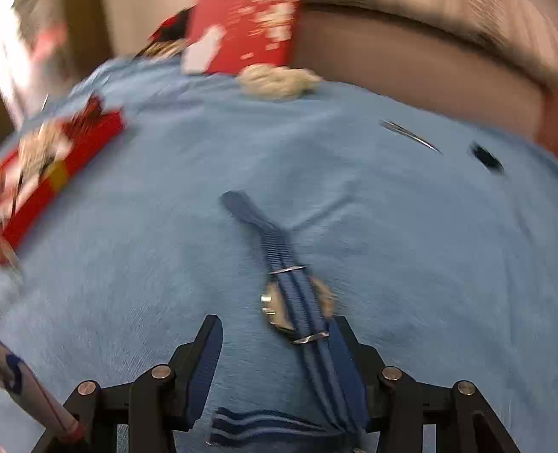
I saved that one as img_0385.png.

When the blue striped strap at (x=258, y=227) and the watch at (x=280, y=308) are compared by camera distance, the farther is the blue striped strap.
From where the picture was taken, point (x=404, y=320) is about 14cm away.
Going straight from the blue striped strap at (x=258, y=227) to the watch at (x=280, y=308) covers 7cm.
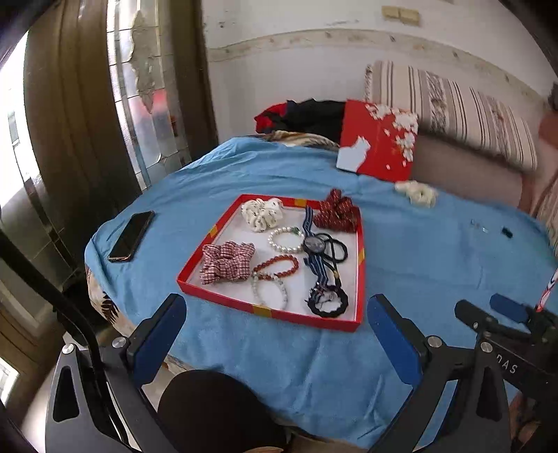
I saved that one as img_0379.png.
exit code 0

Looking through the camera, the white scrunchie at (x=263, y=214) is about 39cm away.
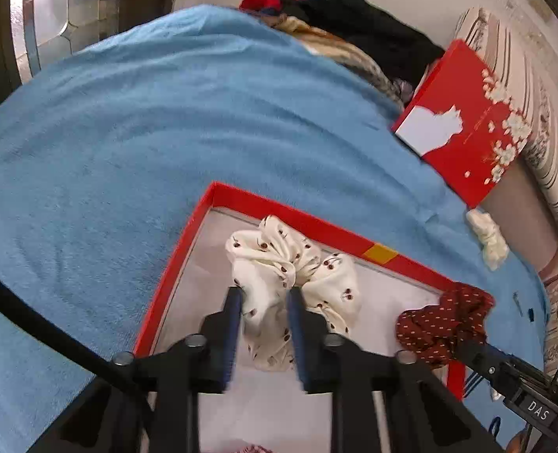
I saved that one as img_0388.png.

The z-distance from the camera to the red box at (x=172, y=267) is 12cm.
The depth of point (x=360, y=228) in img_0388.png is 21cm.
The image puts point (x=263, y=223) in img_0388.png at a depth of 15cm.
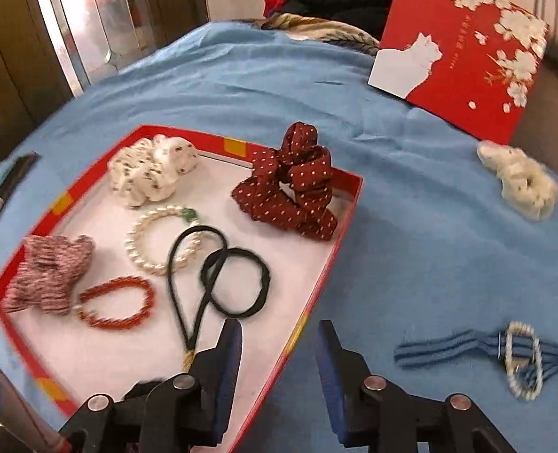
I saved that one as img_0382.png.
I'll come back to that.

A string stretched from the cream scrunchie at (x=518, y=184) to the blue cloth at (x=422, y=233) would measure 16cm.
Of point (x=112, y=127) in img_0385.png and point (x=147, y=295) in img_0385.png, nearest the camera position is point (x=147, y=295) in img_0385.png.
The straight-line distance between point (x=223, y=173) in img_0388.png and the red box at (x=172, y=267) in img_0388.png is 9cm.
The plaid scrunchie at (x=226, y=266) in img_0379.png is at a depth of 30cm.
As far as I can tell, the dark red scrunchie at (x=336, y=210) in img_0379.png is 40cm from the camera.
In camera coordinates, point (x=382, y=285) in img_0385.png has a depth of 16cm.
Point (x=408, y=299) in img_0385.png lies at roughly 15cm from the camera.
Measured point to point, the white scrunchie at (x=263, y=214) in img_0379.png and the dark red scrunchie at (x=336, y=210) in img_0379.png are 14cm apart.
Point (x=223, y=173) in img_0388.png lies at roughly 19cm from the camera.
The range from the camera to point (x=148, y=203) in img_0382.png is 25cm.
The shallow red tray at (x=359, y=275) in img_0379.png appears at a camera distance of 31cm.
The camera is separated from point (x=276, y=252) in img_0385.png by 17cm.
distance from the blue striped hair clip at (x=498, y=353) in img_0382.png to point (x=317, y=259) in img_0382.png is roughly 17cm
